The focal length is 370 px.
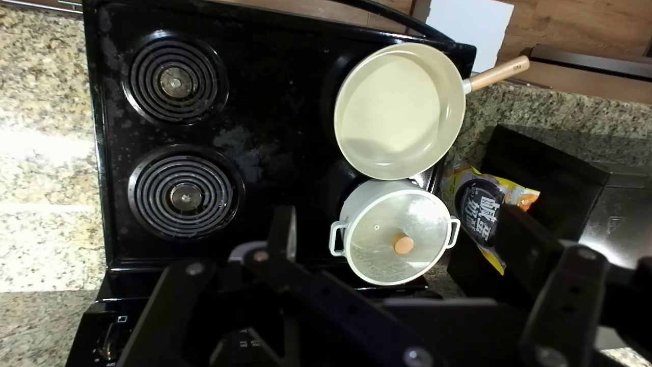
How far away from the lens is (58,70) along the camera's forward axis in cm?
70.9

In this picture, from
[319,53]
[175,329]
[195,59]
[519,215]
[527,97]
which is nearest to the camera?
[175,329]

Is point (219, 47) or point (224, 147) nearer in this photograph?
point (219, 47)

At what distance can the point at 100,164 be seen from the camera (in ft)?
2.424

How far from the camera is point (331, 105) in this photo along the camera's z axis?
0.795 m

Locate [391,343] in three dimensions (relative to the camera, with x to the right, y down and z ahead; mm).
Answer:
(12, 31, 73)

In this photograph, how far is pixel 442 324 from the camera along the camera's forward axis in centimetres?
8.9

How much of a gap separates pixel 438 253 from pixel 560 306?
0.812 m

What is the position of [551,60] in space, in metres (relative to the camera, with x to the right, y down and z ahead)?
(0.957, -0.529, 1.601)

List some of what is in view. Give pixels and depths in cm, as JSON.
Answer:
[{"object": "lidded pot", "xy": [376, 240], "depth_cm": 82.8}, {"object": "snack bag", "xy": [476, 204], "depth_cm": 86.7}, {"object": "pan", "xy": [392, 106], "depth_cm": 81.4}, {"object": "black stove", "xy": [285, 101], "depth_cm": 76.9}]

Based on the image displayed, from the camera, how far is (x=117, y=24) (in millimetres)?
649

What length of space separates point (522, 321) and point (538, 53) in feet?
6.424

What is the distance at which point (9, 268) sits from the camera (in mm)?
836

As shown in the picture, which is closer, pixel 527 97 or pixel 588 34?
pixel 527 97

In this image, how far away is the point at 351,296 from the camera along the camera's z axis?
0.090 m

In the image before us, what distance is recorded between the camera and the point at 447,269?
112.5cm

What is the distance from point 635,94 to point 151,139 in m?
1.402

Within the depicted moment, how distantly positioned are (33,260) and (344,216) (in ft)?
2.319
